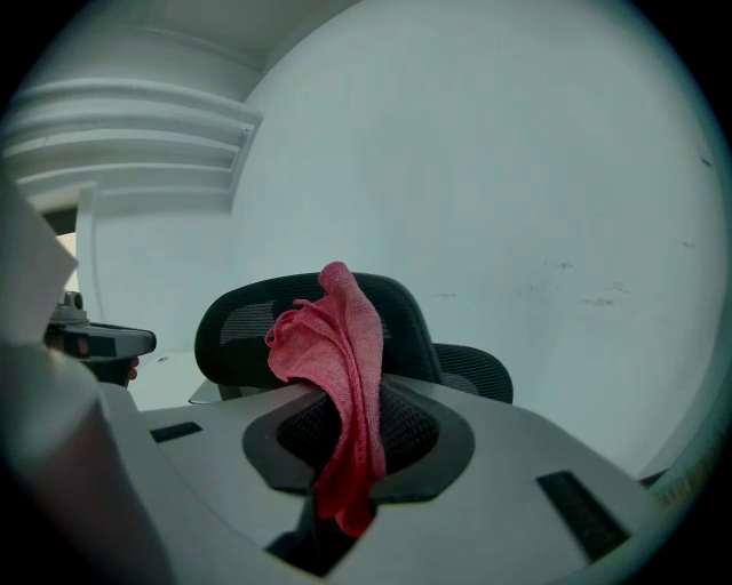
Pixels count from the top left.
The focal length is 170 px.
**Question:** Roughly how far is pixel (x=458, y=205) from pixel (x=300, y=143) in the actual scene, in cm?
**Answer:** Around 66.4 centimeters

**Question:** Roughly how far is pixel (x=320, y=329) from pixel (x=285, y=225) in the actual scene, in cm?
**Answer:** Around 70.1 centimeters

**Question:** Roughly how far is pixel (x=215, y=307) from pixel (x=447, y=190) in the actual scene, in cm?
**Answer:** Around 51.3 centimeters

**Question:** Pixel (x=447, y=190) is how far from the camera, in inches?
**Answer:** Around 13.8 inches

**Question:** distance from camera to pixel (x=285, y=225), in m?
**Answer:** Around 0.667 meters

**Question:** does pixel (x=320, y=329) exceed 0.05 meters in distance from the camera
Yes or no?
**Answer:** Yes

